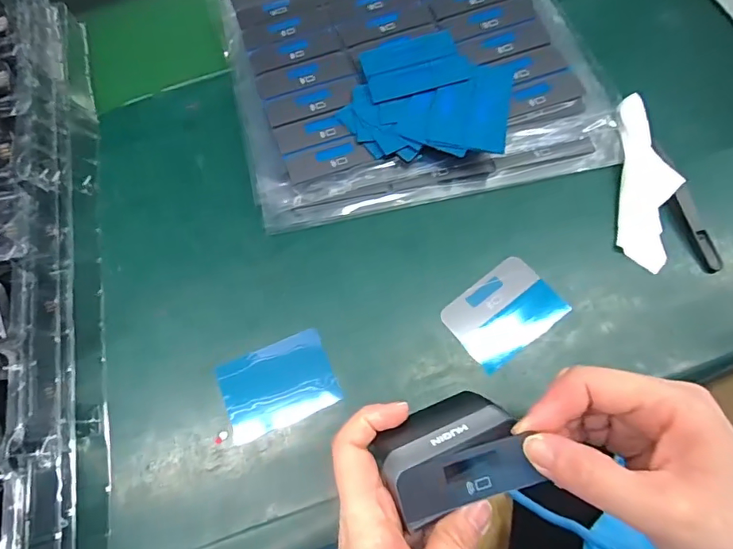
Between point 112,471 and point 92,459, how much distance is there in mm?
14

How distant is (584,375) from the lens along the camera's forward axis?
214 mm

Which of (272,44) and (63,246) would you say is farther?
(272,44)

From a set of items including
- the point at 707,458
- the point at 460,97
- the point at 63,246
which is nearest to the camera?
the point at 707,458

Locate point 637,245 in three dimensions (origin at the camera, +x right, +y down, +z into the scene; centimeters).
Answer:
(18.0, -1.9, 32.9)

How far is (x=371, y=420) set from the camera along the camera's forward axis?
233 mm

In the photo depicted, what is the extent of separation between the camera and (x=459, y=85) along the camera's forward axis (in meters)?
0.338

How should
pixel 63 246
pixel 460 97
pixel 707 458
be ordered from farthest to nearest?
pixel 460 97, pixel 63 246, pixel 707 458

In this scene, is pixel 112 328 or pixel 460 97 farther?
pixel 460 97

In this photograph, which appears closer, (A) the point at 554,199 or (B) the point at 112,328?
(B) the point at 112,328

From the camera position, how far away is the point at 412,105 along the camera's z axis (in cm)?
33.3

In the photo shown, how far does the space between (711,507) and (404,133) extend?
25.4 centimetres

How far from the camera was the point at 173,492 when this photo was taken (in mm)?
267

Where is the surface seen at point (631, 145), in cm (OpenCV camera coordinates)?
(18.5, -9.1, 34.6)

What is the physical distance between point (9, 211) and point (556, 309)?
1.191 ft

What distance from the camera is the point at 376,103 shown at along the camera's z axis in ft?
1.097

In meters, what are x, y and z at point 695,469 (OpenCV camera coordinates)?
(0.127, 0.076, 0.194)

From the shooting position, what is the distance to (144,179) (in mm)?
342

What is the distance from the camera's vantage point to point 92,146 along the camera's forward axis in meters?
0.349

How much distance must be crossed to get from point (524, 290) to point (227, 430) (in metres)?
0.212

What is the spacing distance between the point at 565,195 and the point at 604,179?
3.1 centimetres

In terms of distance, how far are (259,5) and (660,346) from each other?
1.284ft

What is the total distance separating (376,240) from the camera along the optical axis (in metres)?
0.328
